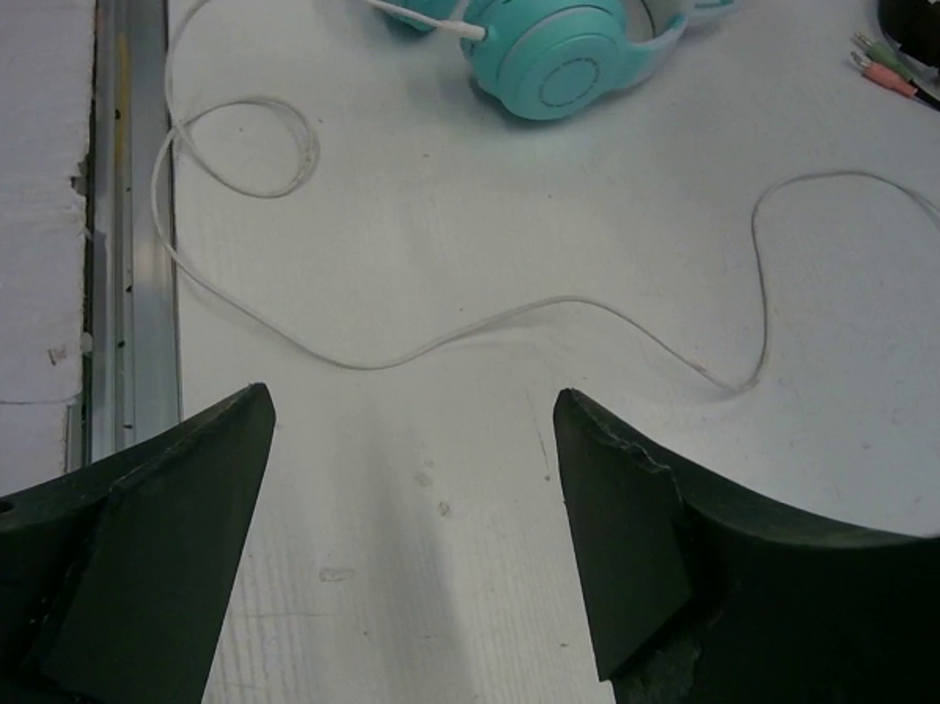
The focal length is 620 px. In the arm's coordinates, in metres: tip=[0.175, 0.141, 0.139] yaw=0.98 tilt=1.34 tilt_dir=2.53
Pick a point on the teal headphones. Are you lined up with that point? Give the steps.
Teal headphones: pixel (557, 51)
Going straight down, the gripper lands at: (388, 502)
Error right in the image: about 0.072 m
Error up in the image: about 0.213 m
Image right, in the arm's axes = (cos(yaw), sin(yaw)) = (cos(0.98), sin(0.98)) = (0.557, 0.830)
Image up, in the arm's axes = (-sin(yaw), cos(yaw)) = (-0.830, 0.557)
Move = error right * image right + error up * image up = 0.072 * (0.557, 0.830) + 0.213 * (-0.830, 0.557) = (-0.137, 0.178) m
Target = tip + move = (0.175, 0.141) + (-0.137, 0.178) = (0.038, 0.319) m
Length of the move = sqrt((-0.137)^2 + 0.178^2) = 0.225 m
Lined up (within 0.02 m)? 0.225 >= 0.02, so no
